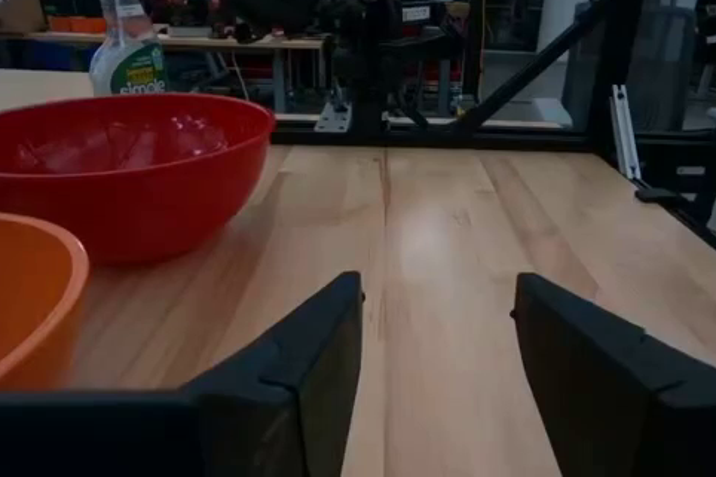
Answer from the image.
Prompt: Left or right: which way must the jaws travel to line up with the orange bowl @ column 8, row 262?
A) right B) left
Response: B

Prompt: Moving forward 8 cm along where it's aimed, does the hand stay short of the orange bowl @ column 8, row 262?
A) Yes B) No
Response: A

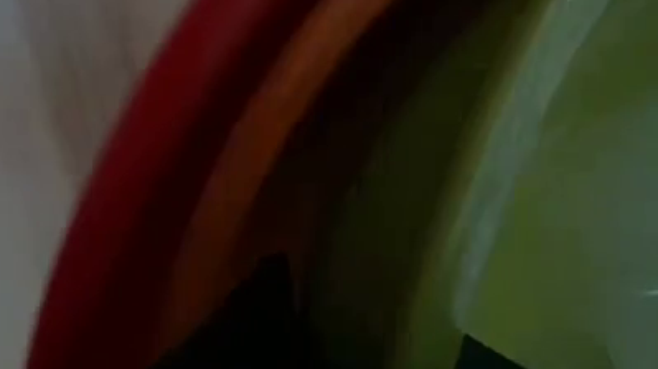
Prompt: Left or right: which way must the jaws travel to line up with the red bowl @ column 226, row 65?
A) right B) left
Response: B

